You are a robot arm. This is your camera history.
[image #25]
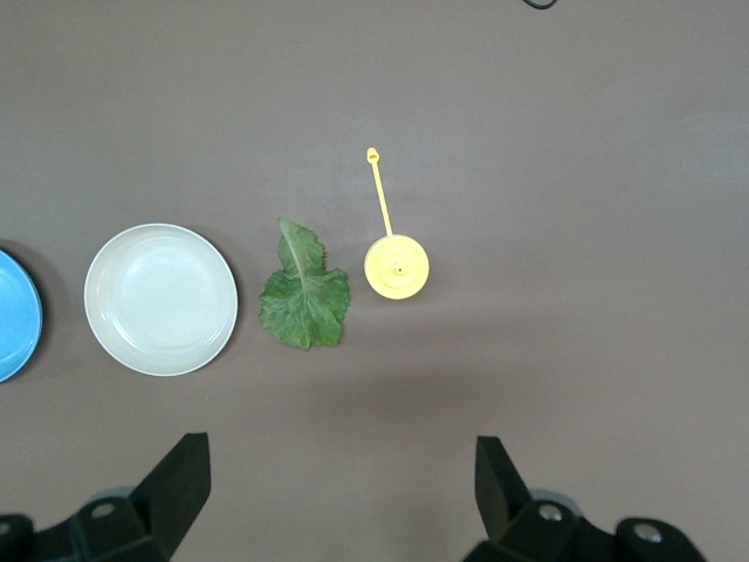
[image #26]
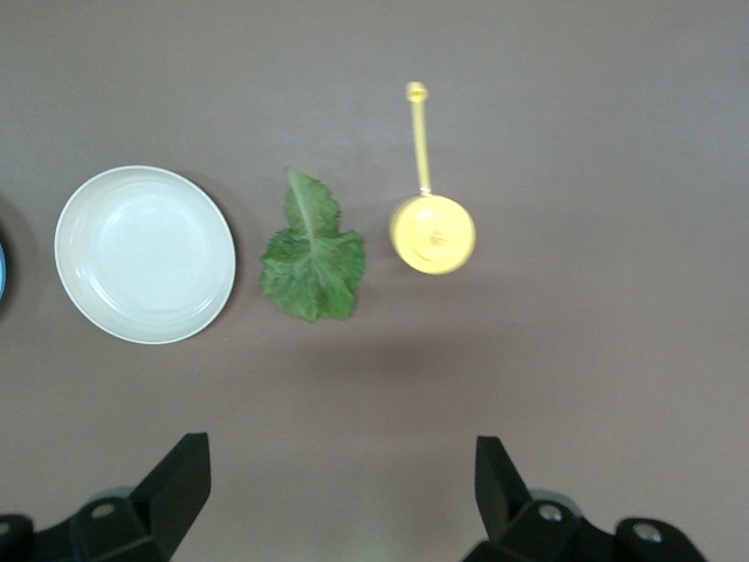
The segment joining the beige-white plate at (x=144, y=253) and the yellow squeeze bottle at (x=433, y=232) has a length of 342 mm.
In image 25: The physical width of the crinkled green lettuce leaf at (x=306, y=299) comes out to 110 mm.
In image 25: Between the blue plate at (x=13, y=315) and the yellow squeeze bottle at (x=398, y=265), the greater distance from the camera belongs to the blue plate.
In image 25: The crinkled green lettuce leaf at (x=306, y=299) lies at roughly 585 mm from the camera.
